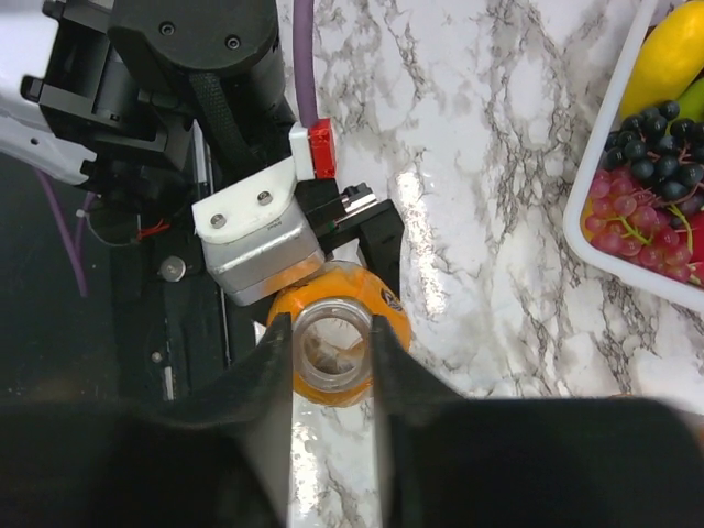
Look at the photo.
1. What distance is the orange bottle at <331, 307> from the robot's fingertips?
6 mm
